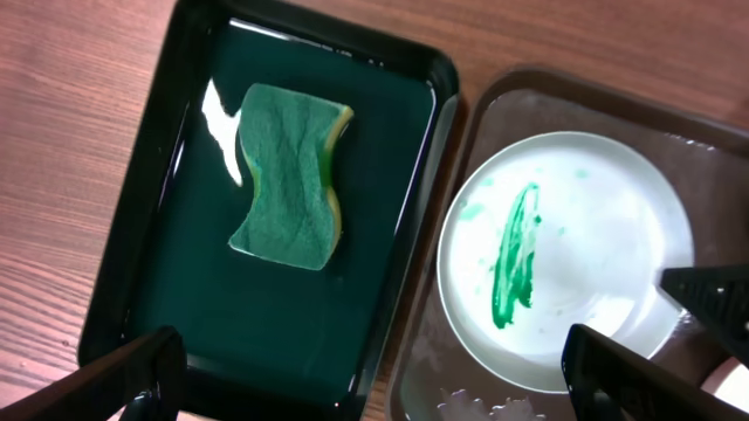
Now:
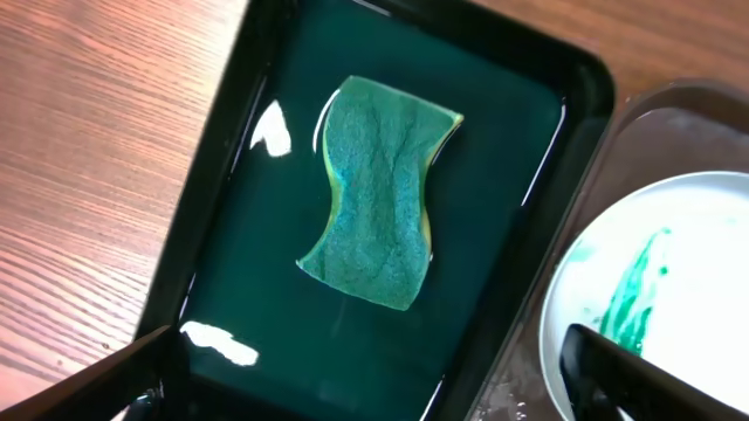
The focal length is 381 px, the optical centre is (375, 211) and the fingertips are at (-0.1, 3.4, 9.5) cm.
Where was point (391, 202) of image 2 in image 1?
[299, 181]
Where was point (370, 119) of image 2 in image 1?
[273, 116]
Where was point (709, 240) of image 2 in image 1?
[569, 190]
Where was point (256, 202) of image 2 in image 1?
[193, 197]
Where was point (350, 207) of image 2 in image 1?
[265, 188]
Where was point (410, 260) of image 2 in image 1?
[319, 227]
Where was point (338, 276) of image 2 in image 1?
[261, 246]
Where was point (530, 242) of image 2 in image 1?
[420, 205]
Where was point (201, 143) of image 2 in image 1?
[134, 151]
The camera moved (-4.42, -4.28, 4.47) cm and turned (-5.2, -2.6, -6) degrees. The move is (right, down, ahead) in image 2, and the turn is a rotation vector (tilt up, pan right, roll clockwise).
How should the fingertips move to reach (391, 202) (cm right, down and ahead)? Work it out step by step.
Same point in image 1: (299, 181)
Lens distortion: small
With the camera's turn undone = (299, 181) rotated by (5.2, 2.6, 6) degrees = (321, 139)
Disparity in x = 321 − 391 = -70 px
Pixels from centre = 321 − 375 = -54 px
Depth = (focal length × move right − pixels from centre × move ahead) ÷ disparity = (381 × (-4.42) − (-54) × 4.47) ÷ (-70) = (-1684.02 − (-241.38)) ÷ (-70) = -1442.64 ÷ (-70) = 20.6 cm
Right of the camera = (x − centre x) × depth ÷ focal length = (391 − 375) × 20.6 ÷ 381 = 0.9 cm
Down from the camera = (y − centre y) × depth ÷ focal length = (202 − 211) × 20.6 ÷ 381 = -0.5 cm
From the fingertips = (right, down, depth) − fingertips = (0.9, -0.5, 20.6) − (-0.1, 3.4, 9.5) = (1.0, -3.9, 11.1) cm
Is that point where the fingertips would close? no
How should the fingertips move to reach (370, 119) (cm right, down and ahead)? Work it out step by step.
Same point in image 1: (273, 116)
Lens distortion: small
With the camera's turn undone = (273, 116) rotated by (5.2, 2.6, 6) degrees = (301, 70)
Disparity in x = 301 − 370 = -69 px
Pixels from centre = 301 − 375 = -74 px
Depth = (focal length × move right − pixels from centre × move ahead) ÷ disparity = (381 × (-4.42) − (-74) × 4.47) ÷ (-69) = (-1684.02 − (-330.78)) ÷ (-69) = -1353.24 ÷ (-69) = 19.6 cm
Right of the camera = (x − centre x) × depth ÷ focal length = (370 − 375) × 19.6 ÷ 381 = -0.3 cm
Down from the camera = (y − centre y) × depth ÷ focal length = (119 − 211) × 19.6 ÷ 381 = -4.7 cm
From the fingertips = (right, down, depth) − fingertips = (-0.3, -4.7, 19.6) − (-0.1, 3.4, 9.5) = (-0.2, -8.1, 10.1) cm
Is that point where the fingertips would close? no
